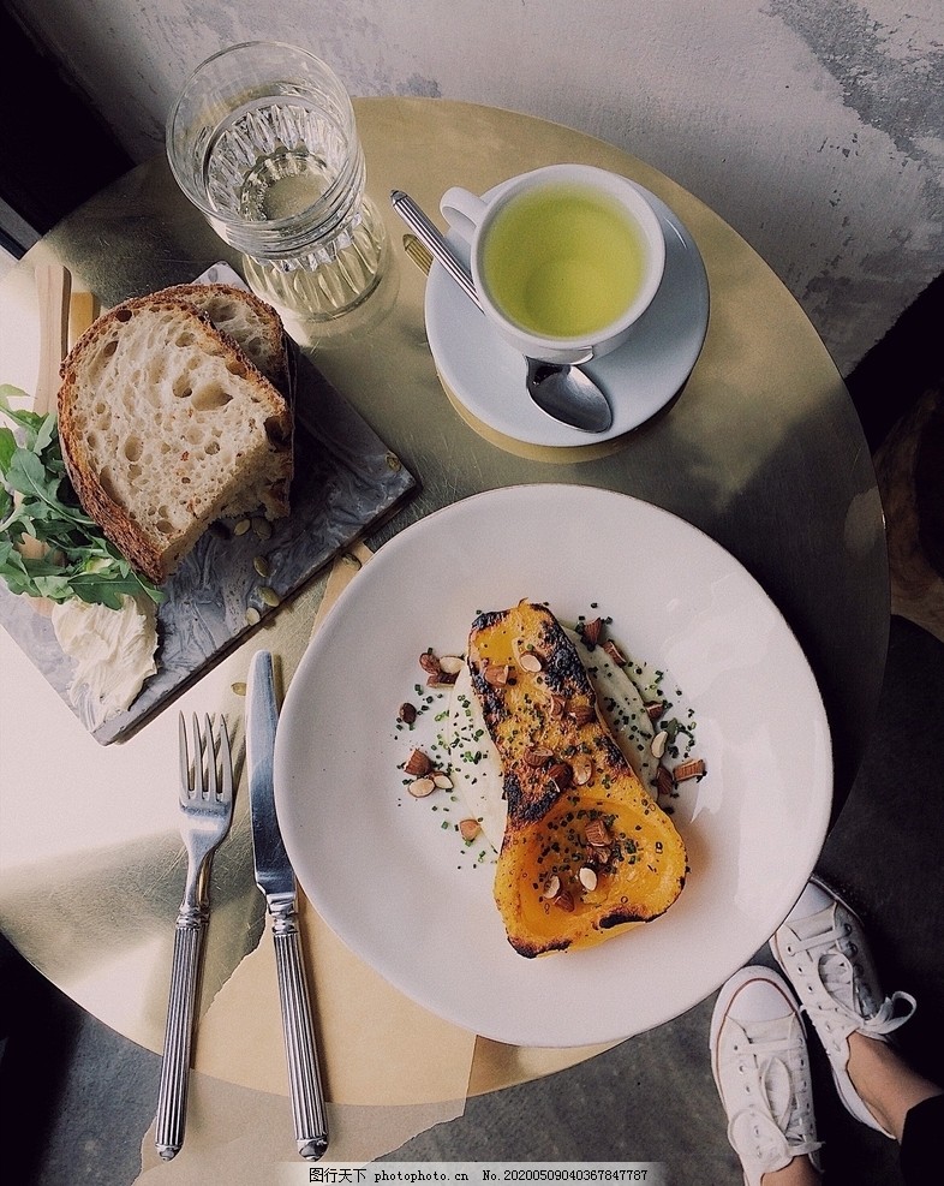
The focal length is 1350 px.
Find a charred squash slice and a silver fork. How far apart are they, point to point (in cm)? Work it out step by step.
Charred squash slice: pixel (565, 796), depth ≈ 60.7 cm
Silver fork: pixel (190, 918), depth ≈ 64.9 cm
Gap across the image ≈ 18.8 cm
Depth gap = 64.9 - 60.7 = 4.2 cm
Total distance = √(gap across the image² + depth gap²) = √(18.8² + 4.2²) = 19.3 cm
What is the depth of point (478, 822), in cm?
63.7
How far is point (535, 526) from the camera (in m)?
0.623
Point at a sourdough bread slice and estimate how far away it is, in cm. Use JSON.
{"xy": [165, 428], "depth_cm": 64.0}
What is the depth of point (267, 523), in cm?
66.7
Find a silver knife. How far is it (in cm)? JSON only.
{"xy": [282, 913], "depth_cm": 64.4}
